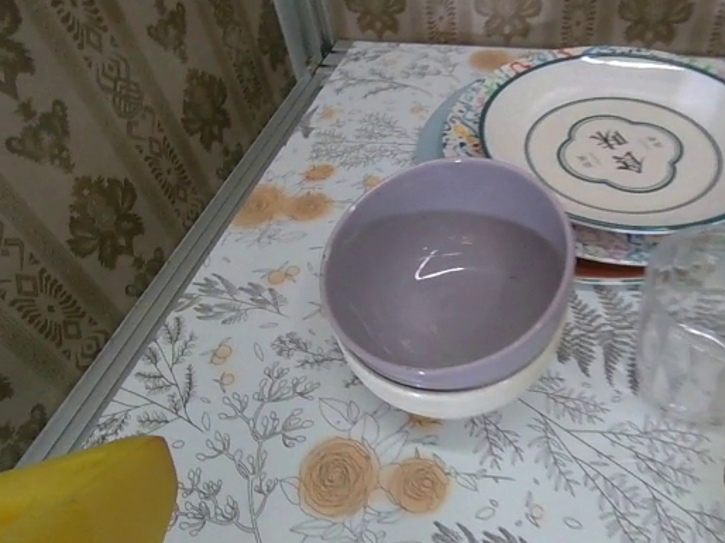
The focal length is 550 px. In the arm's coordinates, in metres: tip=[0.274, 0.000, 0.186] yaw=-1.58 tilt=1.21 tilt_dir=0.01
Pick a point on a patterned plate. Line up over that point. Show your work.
Patterned plate: at (631, 143)
Spot straight below the gripper: below the image
Gap right in the image ≈ 0.130 m
Gap up in the image ≈ 0.289 m
Image right, in the arm's axes = (cos(yaw), sin(yaw)) = (cos(-1.58), sin(-1.58)) = (-0.009, -1.000)
Image up, in the arm's axes = (-sin(yaw), cos(yaw)) = (1.000, -0.009)
Move = gap right * image right + gap up * image up = 0.130 * (-0.009, -1.000) + 0.289 * (1.000, -0.009) = (0.288, -0.133) m
New position = tip + move = (0.274, 0.000) + (0.288, -0.133) = (0.562, -0.133) m
Length of the move = sqrt(0.288^2 + (-0.133)^2) = 0.317 m
Lined up to begin with (within 0.02 m)? 0.317 >= 0.02, so no
